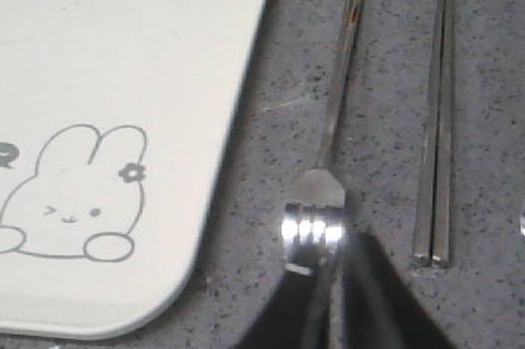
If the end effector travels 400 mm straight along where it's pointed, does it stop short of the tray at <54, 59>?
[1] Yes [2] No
[2] No
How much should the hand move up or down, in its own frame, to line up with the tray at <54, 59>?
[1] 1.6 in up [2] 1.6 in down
[2] 1.6 in down
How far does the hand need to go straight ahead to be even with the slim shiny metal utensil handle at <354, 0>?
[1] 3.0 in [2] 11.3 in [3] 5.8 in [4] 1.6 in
[2] 11.3 in
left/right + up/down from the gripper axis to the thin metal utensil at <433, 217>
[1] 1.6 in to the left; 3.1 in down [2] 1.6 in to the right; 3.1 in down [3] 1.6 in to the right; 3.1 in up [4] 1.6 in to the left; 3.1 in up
[2] 1.6 in to the right; 3.1 in down
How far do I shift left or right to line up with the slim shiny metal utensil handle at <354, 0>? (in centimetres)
1.0 cm to the right
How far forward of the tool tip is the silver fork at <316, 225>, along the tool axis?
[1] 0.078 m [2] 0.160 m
[2] 0.160 m
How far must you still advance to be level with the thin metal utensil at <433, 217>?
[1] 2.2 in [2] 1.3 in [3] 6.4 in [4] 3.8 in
[3] 6.4 in
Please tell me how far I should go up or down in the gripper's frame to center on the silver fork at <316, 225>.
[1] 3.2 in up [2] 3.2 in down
[2] 3.2 in down
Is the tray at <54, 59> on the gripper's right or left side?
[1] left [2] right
[1] left
